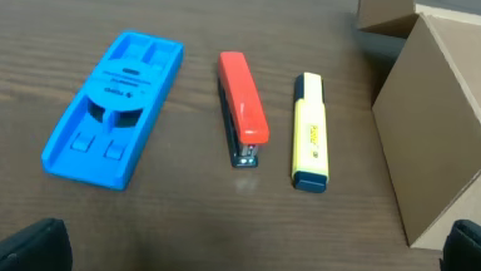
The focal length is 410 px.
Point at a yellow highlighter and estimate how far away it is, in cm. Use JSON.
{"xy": [310, 148], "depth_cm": 29.6}
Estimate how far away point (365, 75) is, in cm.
39.9
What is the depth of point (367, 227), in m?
0.273
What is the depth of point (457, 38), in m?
0.298
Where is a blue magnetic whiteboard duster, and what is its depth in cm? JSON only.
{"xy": [98, 137], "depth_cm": 27.3}
